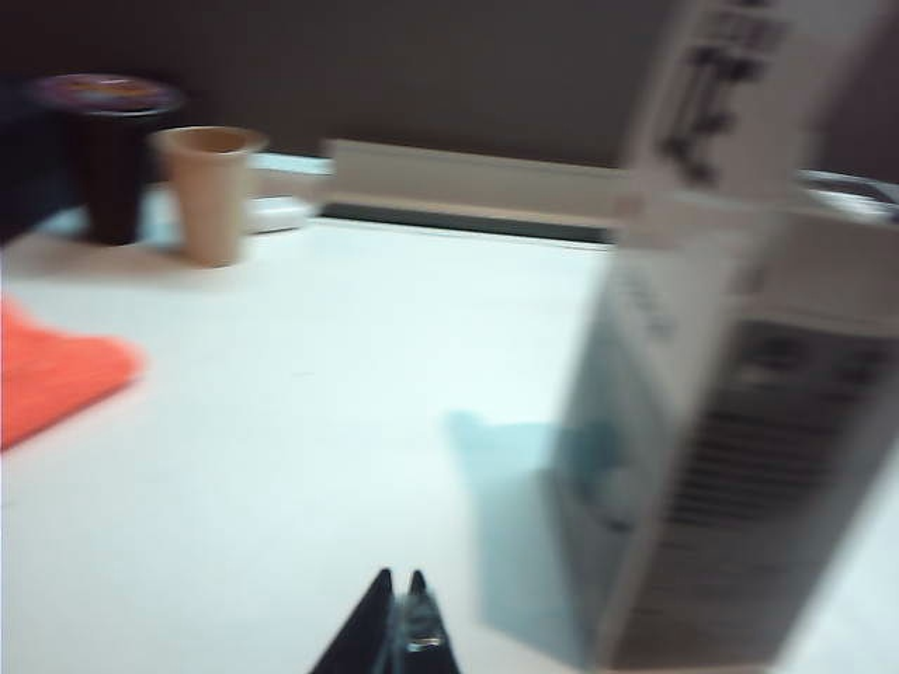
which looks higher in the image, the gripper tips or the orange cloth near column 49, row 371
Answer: The orange cloth near column 49, row 371 is higher in the image.
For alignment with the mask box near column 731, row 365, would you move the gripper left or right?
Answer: Looks like right.
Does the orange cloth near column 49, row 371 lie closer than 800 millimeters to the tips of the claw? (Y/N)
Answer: Y
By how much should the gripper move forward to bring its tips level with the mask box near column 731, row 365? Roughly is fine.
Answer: 0.08 meters along the approach axis.
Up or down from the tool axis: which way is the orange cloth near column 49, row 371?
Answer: It's down.
